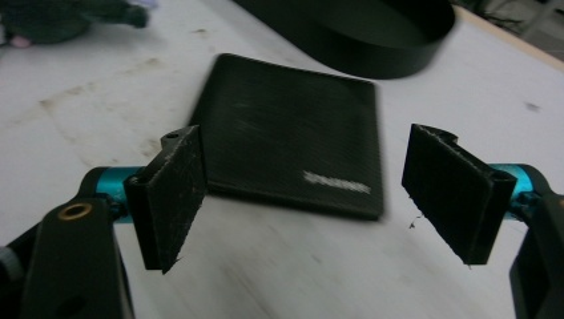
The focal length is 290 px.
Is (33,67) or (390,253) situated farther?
(33,67)

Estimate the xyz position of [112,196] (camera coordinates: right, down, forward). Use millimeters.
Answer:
(-46, 10, 78)

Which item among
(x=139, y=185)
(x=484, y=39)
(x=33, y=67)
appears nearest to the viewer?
(x=139, y=185)

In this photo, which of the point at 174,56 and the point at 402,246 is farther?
the point at 174,56

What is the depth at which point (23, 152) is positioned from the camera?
15.0cm

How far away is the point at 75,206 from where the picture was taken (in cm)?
6.7

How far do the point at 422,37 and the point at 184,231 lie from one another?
0.274 m

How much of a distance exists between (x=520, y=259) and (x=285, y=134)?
11.5 cm

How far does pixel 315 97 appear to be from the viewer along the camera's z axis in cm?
18.3

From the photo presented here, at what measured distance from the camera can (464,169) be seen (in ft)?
0.270

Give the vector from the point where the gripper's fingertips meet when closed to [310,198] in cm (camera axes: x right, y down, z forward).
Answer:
(0.6, 1.3, 3.2)

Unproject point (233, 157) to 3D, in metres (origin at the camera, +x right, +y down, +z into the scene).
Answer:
(-0.025, -0.001, 0.151)

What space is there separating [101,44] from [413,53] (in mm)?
225

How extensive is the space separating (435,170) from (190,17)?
226mm

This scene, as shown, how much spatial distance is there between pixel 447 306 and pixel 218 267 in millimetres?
109

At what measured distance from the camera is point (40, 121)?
16.3 cm

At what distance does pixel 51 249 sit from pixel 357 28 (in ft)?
0.889

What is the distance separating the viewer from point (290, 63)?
22.3cm

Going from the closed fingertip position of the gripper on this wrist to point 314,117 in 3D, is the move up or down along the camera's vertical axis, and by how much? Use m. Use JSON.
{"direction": "up", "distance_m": 0.031}

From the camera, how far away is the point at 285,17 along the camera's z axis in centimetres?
22.5

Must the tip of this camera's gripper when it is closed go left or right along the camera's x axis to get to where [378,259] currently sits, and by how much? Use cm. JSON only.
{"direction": "right", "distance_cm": 4.0}

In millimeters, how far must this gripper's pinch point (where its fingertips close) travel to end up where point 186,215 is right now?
46

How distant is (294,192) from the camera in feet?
0.475

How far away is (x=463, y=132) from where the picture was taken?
0.205 meters

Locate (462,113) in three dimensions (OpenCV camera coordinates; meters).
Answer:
(0.136, -0.034, 0.217)

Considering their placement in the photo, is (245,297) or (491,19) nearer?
(245,297)

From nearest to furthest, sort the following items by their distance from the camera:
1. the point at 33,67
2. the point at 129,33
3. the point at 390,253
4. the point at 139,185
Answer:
the point at 139,185 < the point at 390,253 < the point at 33,67 < the point at 129,33
